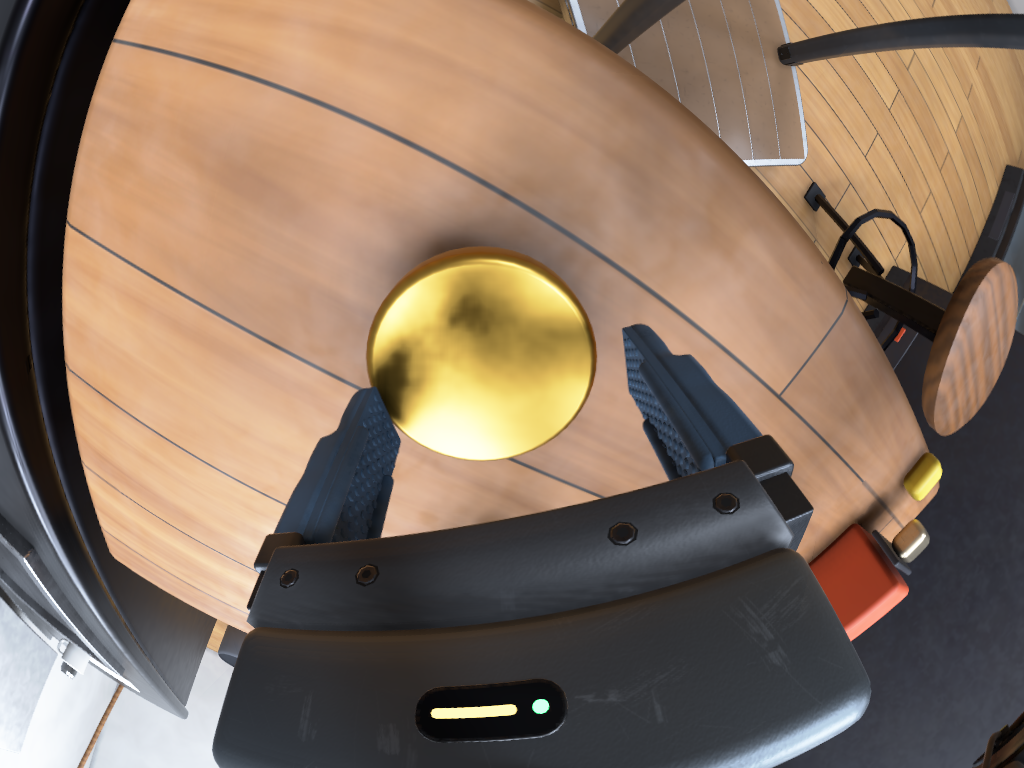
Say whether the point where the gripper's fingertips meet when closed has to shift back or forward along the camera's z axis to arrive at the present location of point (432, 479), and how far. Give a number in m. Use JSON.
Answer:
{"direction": "forward", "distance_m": 0.082}

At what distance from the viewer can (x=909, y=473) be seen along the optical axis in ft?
0.919

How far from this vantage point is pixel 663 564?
0.168 ft

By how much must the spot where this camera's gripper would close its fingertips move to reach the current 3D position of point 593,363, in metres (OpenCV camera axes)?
(0.035, -0.010, 0.002)

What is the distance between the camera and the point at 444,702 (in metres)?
0.039

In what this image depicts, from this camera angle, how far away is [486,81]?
0.134 metres

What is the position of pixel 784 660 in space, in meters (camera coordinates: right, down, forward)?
(0.033, 0.033, 0.032)

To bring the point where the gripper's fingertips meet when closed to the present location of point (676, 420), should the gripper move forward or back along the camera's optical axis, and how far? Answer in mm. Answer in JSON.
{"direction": "back", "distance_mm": 59}

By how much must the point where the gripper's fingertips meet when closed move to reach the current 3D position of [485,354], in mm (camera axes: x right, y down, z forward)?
(-7, -13, -3)

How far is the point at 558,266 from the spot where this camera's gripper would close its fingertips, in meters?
0.064

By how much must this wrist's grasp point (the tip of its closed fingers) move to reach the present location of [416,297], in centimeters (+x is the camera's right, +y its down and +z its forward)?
(-3.1, -3.2, -1.5)

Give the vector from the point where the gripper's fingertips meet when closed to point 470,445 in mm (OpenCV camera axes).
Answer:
(-15, 25, 18)

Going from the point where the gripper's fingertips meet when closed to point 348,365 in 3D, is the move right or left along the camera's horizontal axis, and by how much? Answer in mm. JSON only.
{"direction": "left", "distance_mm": 81}

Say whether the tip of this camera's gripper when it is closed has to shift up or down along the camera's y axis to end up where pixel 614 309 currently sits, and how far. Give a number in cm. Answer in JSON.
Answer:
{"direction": "up", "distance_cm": 3.7}

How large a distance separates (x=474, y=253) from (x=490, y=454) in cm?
8.6

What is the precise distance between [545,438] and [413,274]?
0.284ft

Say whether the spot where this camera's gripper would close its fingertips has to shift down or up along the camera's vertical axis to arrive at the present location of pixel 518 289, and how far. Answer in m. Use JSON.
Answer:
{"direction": "up", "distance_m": 0.035}

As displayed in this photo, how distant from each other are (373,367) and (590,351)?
84 mm

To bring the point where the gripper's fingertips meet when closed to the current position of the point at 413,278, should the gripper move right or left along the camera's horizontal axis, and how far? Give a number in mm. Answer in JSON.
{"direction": "left", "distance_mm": 31}

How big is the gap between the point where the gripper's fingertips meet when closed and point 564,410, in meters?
0.029
